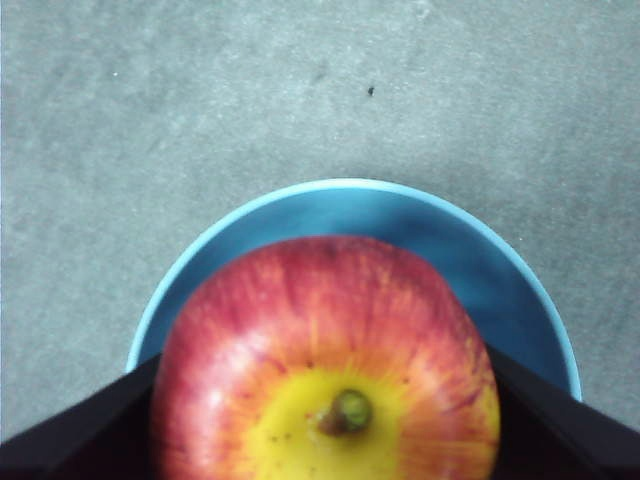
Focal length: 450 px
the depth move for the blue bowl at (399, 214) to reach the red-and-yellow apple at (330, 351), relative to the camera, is closer
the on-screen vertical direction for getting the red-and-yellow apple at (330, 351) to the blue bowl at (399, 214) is up
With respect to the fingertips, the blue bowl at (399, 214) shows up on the right side of the frame.
